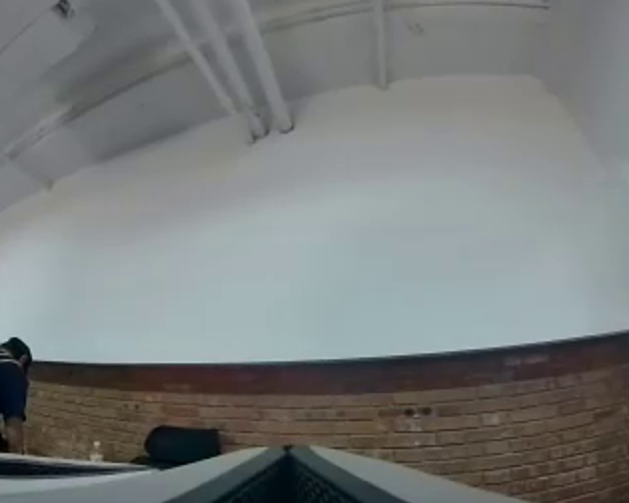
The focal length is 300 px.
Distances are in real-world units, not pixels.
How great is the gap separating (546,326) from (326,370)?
37.55 inches

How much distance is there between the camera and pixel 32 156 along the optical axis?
2.060 metres

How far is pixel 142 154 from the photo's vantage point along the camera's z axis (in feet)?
6.964

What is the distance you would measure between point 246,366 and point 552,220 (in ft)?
5.202

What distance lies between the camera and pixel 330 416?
1.176 m

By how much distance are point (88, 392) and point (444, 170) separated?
2.442m

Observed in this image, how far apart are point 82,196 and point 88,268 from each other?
78.9cm

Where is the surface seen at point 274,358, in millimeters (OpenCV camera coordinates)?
(-171, 459, 1232)

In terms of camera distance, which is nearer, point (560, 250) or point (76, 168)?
point (560, 250)

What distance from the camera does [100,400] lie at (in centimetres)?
143.9

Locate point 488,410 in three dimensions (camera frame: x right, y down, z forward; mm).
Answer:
(733, 629, 1047)

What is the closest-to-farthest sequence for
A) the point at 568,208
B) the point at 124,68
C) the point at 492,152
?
the point at 568,208
the point at 492,152
the point at 124,68

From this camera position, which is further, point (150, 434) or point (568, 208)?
point (568, 208)

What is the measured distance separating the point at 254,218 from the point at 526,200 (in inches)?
53.28

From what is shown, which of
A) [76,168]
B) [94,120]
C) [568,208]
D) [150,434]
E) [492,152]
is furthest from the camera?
[76,168]

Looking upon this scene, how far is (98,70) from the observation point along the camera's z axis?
165.4 centimetres

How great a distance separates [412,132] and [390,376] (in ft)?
4.219

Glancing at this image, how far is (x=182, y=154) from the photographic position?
1.985 metres

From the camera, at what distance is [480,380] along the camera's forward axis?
3.641 feet

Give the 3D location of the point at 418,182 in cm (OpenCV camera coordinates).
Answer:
(51.2, -34.7, 147.0)

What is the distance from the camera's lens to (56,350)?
153.9 centimetres

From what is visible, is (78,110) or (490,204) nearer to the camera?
(490,204)

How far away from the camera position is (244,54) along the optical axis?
1699 millimetres
